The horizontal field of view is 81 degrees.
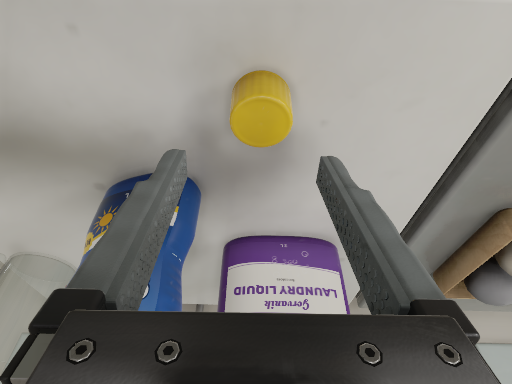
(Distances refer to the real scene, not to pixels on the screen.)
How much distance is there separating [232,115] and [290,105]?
45 millimetres

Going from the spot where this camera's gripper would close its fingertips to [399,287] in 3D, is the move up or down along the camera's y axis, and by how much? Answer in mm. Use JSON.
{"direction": "down", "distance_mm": 41}

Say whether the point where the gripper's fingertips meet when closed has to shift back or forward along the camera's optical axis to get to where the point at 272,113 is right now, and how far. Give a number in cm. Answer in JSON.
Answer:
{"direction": "forward", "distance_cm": 5.4}

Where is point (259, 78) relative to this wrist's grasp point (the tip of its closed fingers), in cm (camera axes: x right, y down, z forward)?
(0.4, -7.2, 5.9)

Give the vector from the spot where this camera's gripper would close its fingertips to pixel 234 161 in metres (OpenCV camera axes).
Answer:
(-0.020, -0.017, 0.140)

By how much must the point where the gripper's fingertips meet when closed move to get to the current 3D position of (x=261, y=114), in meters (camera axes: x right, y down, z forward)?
(0.006, -0.043, 0.055)

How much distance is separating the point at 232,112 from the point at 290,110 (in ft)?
0.141

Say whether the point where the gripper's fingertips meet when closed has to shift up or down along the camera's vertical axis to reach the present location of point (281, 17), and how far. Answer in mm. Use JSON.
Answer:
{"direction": "up", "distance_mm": 106}

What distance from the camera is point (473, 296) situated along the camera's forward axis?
0.465 m

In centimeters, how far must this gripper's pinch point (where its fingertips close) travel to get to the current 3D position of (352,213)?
6.8

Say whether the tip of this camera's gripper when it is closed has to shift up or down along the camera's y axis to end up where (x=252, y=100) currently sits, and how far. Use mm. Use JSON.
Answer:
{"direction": "up", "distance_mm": 51}

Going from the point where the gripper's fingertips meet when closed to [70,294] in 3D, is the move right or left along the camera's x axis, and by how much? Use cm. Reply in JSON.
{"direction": "left", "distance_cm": 4.3}

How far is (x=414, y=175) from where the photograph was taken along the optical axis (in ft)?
1.049

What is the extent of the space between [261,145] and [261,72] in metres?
0.056

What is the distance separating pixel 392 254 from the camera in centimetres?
9.5

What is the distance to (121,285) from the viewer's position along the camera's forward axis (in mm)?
80

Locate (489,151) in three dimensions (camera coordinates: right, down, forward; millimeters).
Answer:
(229, -40, 294)

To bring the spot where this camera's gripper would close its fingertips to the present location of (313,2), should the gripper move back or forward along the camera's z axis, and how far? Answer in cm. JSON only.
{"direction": "forward", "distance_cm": 3.1}

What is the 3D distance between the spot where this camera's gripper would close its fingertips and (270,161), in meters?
0.141

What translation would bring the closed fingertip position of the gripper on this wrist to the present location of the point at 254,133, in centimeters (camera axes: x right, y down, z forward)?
(0.0, -3.2, 6.8)
